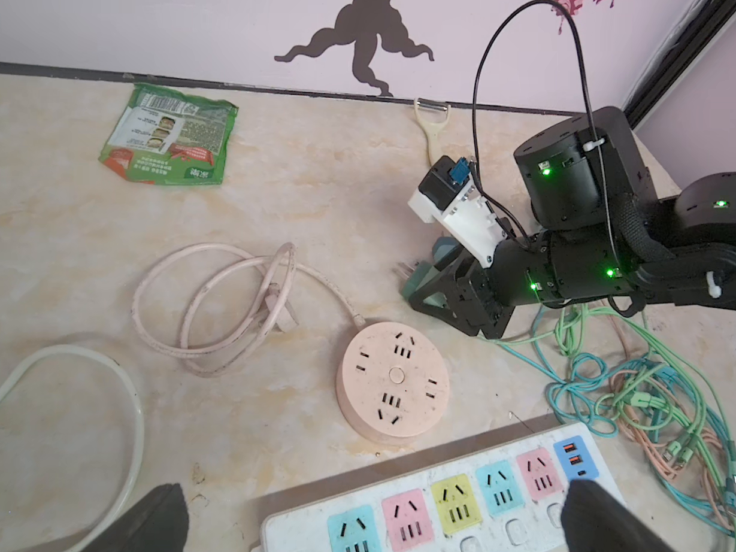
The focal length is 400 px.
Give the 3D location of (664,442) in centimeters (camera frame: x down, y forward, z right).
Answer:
(16.6, 42.4, 31.7)

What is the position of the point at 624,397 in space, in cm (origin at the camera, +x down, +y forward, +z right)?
(11.9, 41.6, 26.9)

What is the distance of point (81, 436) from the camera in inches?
11.93

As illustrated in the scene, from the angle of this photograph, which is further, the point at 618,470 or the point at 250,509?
the point at 618,470

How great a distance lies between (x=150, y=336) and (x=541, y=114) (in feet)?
2.379

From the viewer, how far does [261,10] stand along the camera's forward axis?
53.5 centimetres

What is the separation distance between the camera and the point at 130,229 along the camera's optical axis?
0.405 metres

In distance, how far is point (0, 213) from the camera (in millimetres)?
380

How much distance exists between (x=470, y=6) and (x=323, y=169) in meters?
0.347

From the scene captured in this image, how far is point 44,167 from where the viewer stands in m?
0.418

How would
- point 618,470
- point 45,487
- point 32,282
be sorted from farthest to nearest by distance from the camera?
point 618,470, point 32,282, point 45,487

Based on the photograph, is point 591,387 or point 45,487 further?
point 591,387

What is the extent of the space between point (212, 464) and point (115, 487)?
0.066 m

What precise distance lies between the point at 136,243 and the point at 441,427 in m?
0.339

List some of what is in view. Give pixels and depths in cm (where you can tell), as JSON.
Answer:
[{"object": "plug", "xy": [414, 276]}, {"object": "white power strip", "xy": [444, 533], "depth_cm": 29.9}]

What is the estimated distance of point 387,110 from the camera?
0.624 meters

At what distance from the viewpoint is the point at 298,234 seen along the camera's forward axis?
0.454 m

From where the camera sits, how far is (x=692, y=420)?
0.452m
